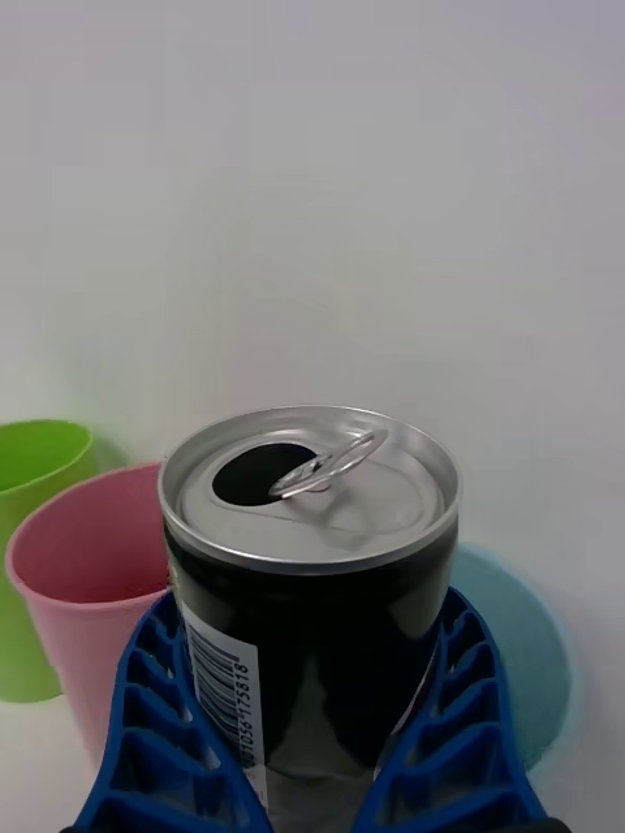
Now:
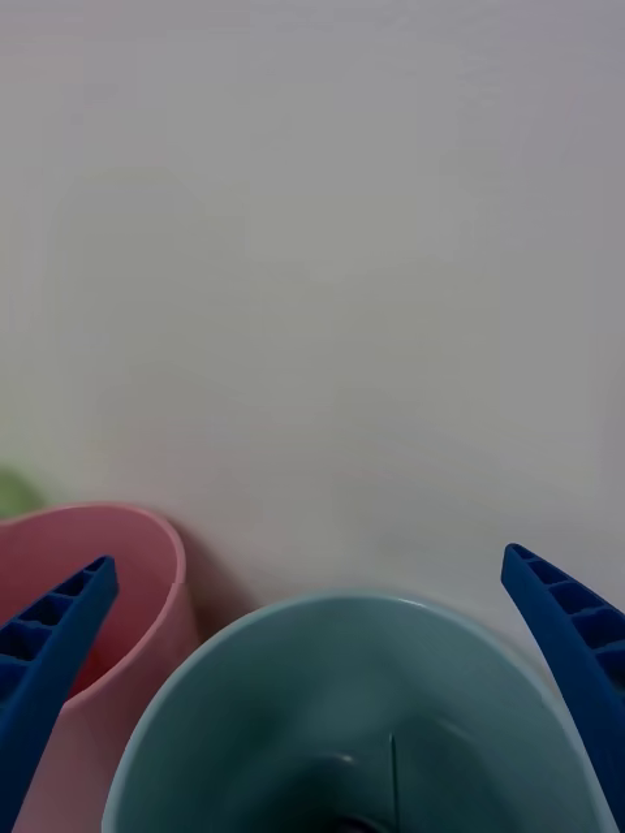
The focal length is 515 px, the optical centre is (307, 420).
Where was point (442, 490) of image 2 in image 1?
[473, 444]
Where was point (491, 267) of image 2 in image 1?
[515, 280]
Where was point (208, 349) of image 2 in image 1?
[301, 335]
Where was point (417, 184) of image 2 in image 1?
[467, 222]
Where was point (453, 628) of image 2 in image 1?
[476, 556]
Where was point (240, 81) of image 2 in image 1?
[348, 148]
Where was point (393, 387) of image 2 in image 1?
[441, 365]
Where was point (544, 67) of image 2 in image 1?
[553, 153]
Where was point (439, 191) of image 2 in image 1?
[482, 228]
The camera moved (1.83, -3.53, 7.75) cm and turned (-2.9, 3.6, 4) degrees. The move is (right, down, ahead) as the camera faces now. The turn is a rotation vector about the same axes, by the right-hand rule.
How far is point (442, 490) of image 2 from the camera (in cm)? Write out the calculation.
Match in image 1: (473, 444)
Lens distortion: small
With the camera's turn undone = (473, 444) rotated by (2.9, -3.6, -4) degrees = (438, 407)
Parallax in y = 407 - 490 = -83 px
Pixels from centre = 407 - 420 = -13 px
Depth = (focal length · move down - pixels from centre · move ahead) / parallax = (515 · (-3.53) - (-13) · 7.75) / (-83) = (-1817.95 - (-100.75)) / (-83) = -1717.2 / (-83) = 20.7 cm
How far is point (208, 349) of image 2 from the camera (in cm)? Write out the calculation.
Match in image 1: (301, 335)
Lens distortion: small
With the camera's turn undone = (301, 335) rotated by (2.9, -3.6, -4) degrees = (261, 309)
Parallax in x = 261 - 208 = 53 px
Pixels from centre = 261 - 307 = -46 px
Depth = (focal length · move right - pixels from centre · move ahead) / parallax = (515 · 1.83 - (-46) · 7.75) / 53 = (942.45 - (-356.5)) / 53 = 1298.95 / 53 = 24.5 cm
